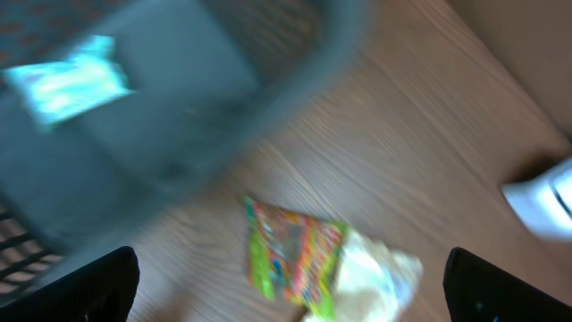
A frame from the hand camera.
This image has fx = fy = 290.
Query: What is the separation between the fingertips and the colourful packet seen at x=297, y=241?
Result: 315 mm
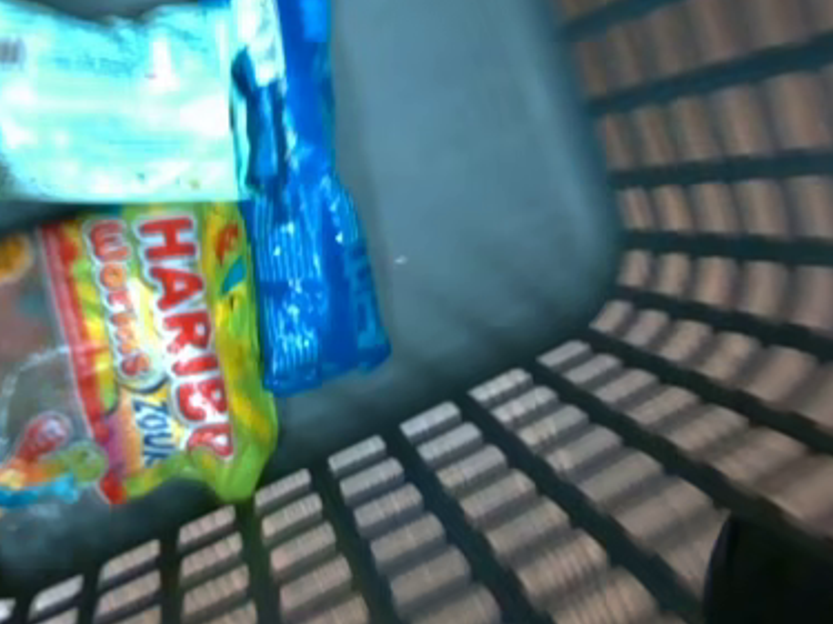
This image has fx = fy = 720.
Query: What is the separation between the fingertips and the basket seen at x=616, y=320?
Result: 291 mm
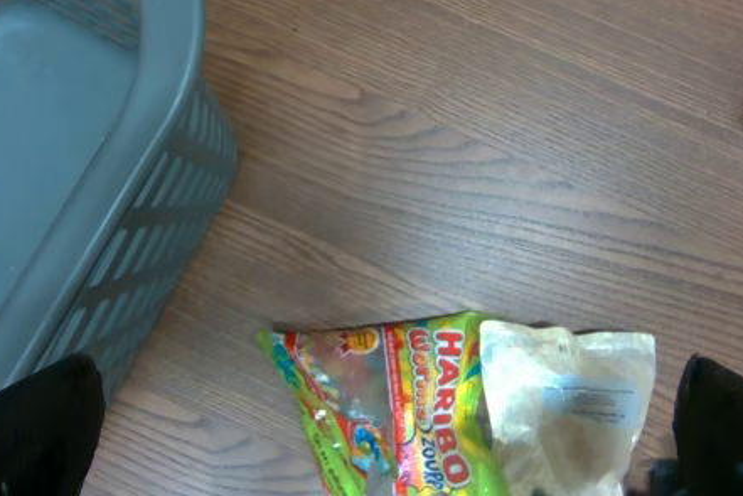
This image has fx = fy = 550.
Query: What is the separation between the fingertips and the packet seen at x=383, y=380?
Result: 309 mm
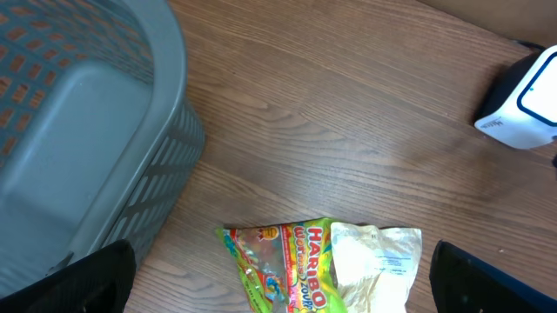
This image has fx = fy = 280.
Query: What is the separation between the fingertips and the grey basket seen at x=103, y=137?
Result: 439 mm
